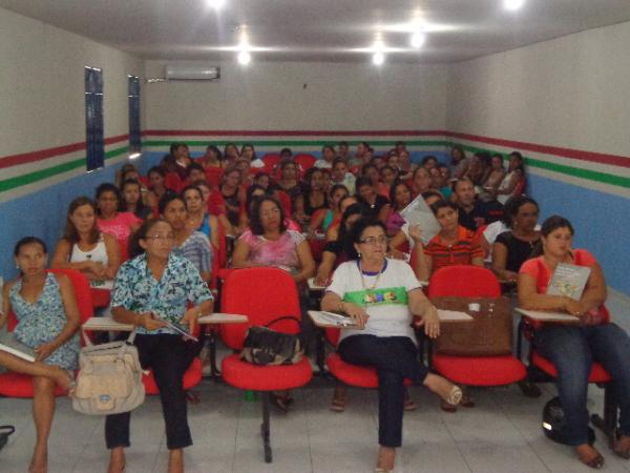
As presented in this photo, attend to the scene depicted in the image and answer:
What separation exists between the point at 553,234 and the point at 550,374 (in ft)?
2.51

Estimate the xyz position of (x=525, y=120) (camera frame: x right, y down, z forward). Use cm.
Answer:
(287, -158, 1184)

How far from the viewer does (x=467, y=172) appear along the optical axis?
13.2 metres

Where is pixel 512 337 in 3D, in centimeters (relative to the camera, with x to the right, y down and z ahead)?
(107, 55, 468)

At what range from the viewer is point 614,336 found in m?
4.48

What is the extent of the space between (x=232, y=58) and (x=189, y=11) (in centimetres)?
779

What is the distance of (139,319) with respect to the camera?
14.0 feet

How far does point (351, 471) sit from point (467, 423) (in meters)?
0.92

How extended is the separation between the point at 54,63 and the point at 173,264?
5.50 m

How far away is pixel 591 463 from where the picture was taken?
4266mm

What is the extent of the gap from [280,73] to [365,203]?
10374mm

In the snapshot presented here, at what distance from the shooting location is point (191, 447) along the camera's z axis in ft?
14.8

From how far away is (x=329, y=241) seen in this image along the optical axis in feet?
19.9

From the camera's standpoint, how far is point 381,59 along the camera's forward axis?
15148 millimetres

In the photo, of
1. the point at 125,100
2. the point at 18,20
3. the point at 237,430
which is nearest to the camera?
the point at 237,430

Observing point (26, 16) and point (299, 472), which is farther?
point (26, 16)

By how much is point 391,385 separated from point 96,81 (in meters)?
8.49

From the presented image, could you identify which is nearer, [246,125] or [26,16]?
[26,16]

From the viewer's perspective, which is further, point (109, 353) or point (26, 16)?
point (26, 16)

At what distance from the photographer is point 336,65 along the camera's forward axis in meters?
16.7

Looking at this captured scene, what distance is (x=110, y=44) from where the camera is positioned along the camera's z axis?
12.0 meters

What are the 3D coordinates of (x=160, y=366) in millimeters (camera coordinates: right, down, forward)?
(-758, 635, 4250)

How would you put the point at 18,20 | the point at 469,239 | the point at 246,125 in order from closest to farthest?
the point at 469,239, the point at 18,20, the point at 246,125
